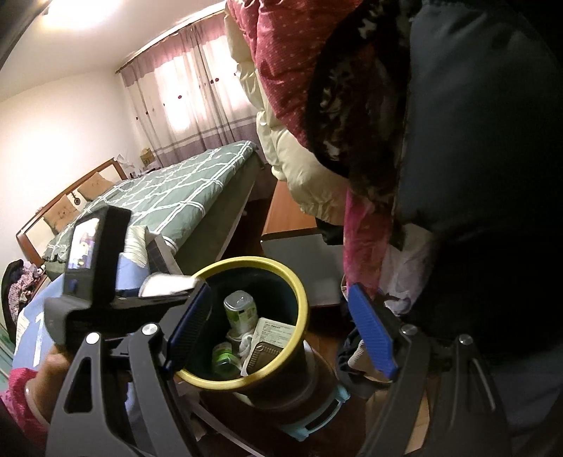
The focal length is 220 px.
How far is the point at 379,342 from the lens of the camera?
0.072 metres

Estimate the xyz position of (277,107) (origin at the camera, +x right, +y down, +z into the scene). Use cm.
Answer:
(-0.2, -10.1, 15.5)

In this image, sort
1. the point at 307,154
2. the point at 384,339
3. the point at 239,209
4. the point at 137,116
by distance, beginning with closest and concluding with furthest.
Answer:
1. the point at 384,339
2. the point at 307,154
3. the point at 239,209
4. the point at 137,116

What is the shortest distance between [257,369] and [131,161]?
3.649 metres

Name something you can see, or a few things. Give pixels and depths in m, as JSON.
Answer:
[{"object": "bin", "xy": [299, 299], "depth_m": 0.270}]

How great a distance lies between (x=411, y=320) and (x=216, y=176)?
130.8cm

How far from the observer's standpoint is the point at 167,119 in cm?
263.5

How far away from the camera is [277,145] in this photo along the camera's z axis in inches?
9.66

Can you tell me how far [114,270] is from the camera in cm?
12.7

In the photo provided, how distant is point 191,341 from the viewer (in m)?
0.080

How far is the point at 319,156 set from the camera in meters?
0.175

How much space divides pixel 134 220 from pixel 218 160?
0.843 m

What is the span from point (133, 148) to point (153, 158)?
42.6 centimetres

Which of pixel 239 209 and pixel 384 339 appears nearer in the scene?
pixel 384 339

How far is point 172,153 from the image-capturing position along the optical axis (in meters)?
2.923

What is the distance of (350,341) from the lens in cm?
55.8

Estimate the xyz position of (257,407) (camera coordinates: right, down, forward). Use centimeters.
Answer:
(-4.6, 37.9, 34.8)

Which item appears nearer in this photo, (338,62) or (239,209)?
(338,62)
